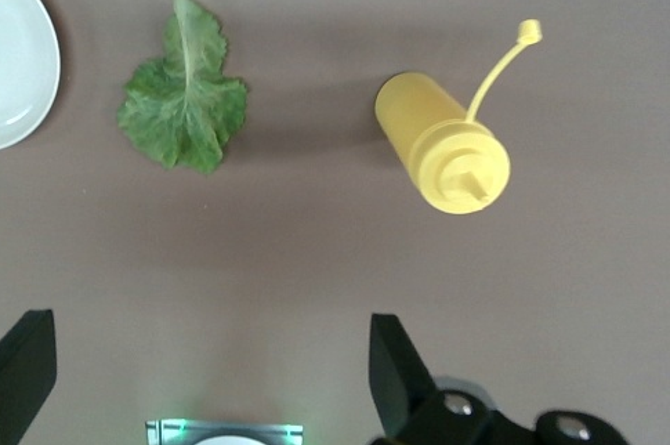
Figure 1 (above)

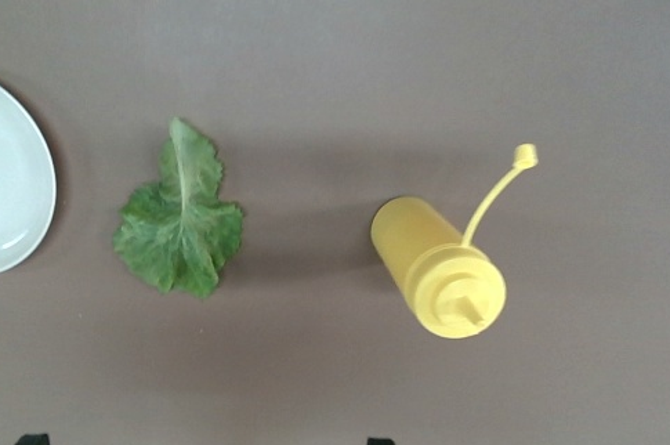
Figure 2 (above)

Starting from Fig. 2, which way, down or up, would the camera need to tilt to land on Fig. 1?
down
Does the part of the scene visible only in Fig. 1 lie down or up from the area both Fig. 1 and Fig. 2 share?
down
